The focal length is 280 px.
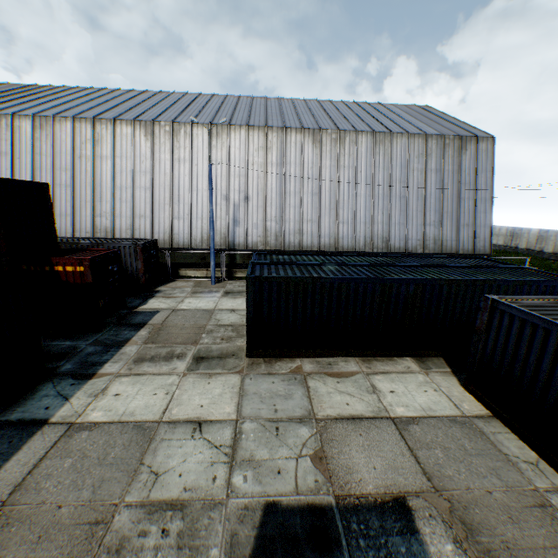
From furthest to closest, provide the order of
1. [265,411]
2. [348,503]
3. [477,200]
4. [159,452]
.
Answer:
[477,200] → [265,411] → [159,452] → [348,503]

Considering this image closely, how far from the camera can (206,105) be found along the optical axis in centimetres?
2677

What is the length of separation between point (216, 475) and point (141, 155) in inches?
893

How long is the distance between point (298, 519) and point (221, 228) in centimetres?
1946

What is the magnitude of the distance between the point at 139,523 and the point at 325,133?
2426cm

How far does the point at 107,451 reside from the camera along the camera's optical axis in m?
6.05

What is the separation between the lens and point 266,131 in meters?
21.8

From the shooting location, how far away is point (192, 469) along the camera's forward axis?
5684 mm

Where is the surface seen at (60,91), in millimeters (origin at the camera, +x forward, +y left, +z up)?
(27469, 21503, 18413)

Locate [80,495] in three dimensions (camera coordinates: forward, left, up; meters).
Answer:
(5.11, 3.64, -3.97)

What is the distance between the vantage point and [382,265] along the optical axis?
12.0 meters

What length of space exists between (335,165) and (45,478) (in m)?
23.1

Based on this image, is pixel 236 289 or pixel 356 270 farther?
pixel 236 289

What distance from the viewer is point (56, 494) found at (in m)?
5.11

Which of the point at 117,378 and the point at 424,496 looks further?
the point at 117,378

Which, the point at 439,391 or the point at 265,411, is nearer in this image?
the point at 265,411

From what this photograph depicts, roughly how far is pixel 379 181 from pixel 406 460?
20994mm

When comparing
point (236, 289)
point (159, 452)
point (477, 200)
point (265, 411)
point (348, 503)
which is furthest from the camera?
point (477, 200)

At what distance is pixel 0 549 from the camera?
4.29 metres

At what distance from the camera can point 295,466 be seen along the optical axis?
5824 millimetres

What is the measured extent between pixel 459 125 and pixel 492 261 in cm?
1872

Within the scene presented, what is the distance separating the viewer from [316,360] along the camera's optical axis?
32.6 feet

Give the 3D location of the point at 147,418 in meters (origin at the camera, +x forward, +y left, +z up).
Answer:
(7.02, 3.30, -3.50)
